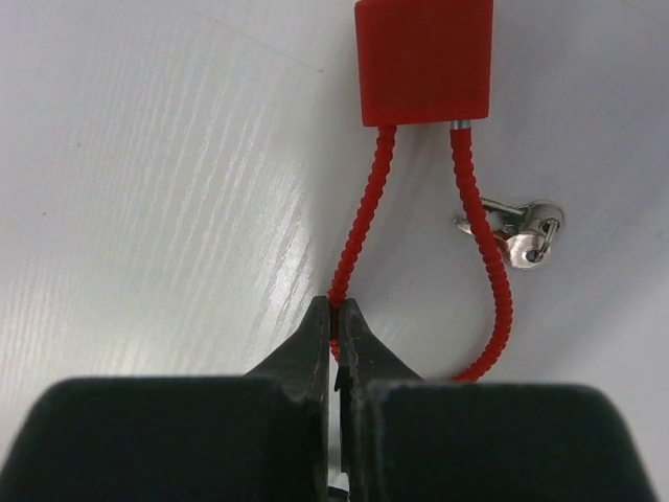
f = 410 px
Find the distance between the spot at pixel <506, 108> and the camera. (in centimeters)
11.9

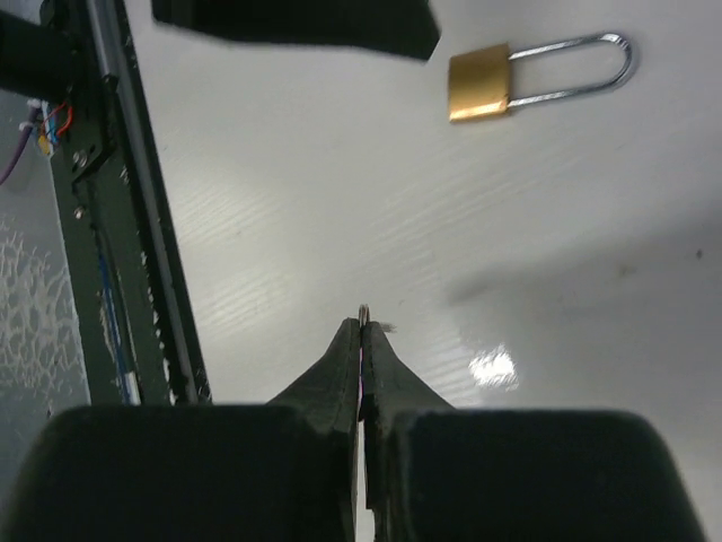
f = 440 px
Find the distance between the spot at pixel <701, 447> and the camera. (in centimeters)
15.8

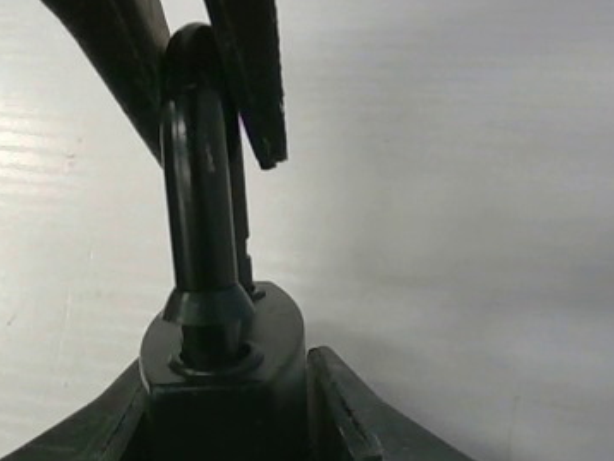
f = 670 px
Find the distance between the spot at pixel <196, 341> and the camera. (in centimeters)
9.0

